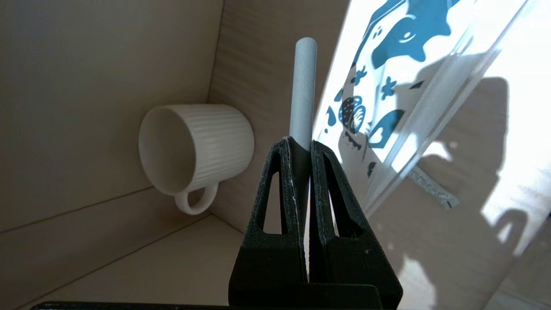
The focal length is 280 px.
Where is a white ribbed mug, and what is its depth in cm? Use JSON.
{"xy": [196, 140], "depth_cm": 25.3}
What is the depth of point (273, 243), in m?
0.083
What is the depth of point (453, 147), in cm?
23.0
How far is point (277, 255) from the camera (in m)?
0.079
